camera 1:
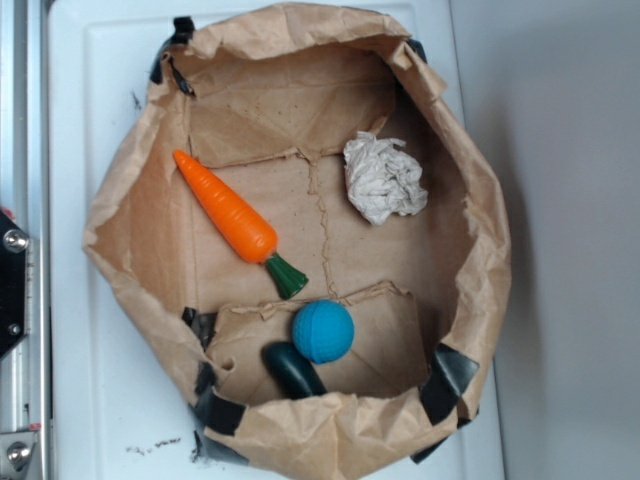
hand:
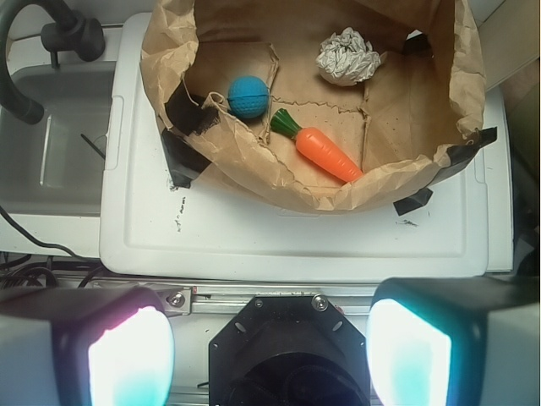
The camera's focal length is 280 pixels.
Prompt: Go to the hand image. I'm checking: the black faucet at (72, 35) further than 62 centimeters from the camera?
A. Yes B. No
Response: B.

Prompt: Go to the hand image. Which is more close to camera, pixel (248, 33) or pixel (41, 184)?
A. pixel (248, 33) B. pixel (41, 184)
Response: A.

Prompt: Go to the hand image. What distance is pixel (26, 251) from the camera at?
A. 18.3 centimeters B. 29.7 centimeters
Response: B.

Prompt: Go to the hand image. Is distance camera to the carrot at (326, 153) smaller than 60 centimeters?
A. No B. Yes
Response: B.

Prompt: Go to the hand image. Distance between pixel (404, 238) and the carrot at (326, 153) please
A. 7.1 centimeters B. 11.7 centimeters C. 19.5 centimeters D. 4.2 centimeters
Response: B.

